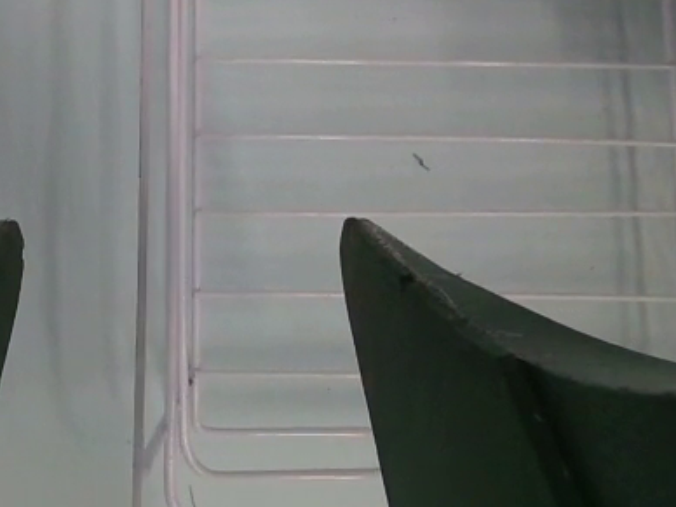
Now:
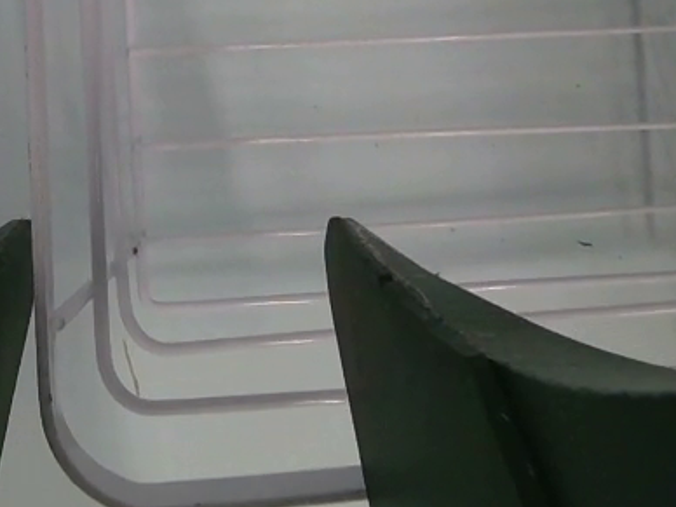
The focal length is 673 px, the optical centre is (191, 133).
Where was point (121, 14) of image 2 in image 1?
[191, 181]
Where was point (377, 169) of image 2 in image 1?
hidden
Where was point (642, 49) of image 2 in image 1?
[638, 232]
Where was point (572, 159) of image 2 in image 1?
[573, 325]
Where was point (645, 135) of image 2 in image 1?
[641, 306]
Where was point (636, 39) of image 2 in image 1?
[633, 222]
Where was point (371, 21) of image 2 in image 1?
[402, 197]
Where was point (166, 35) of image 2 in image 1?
[227, 201]
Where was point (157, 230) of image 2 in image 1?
[211, 366]
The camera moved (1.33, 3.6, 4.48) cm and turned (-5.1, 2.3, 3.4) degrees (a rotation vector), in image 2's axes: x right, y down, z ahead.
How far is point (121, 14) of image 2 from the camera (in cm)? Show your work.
Match in image 1: (191, 181)
Lens distortion: small
With the camera's turn undone = (191, 181) rotated by (5.1, -2.3, -3.4) degrees = (165, 122)
Disparity in y = 122 - 14 = 108 px
Pixels from centre = 122 - 133 = -11 px
Depth = (focal length × move down - pixels from centre × move ahead) / disparity = (673 × 3.6 - (-11) × 4.48) / 108 = (2422.8 - (-49.28)) / 108 = 2472.08 / 108 = 22.9 cm
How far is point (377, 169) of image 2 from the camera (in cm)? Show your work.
Match in image 1: hidden, so can't triangulate
Depth ≈ 23.2 cm
